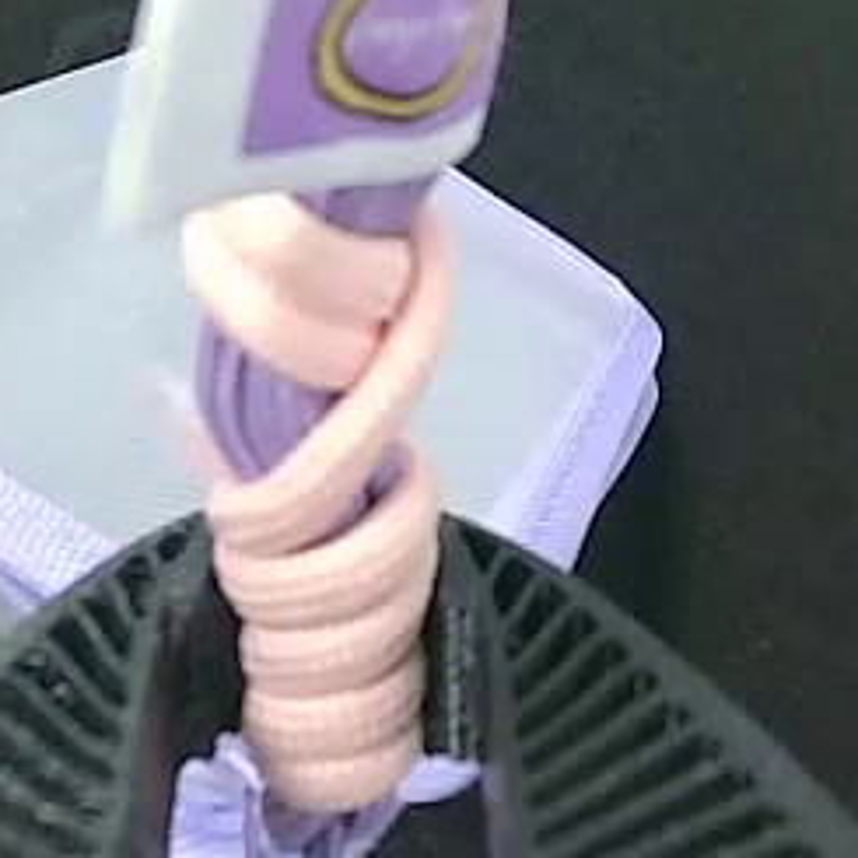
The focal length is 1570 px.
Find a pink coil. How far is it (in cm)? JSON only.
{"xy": [330, 306], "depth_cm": 10.5}
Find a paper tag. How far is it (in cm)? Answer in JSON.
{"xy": [320, 15], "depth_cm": 9.0}
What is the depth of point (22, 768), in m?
0.096
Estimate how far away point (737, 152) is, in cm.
38.4
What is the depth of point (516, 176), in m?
0.362
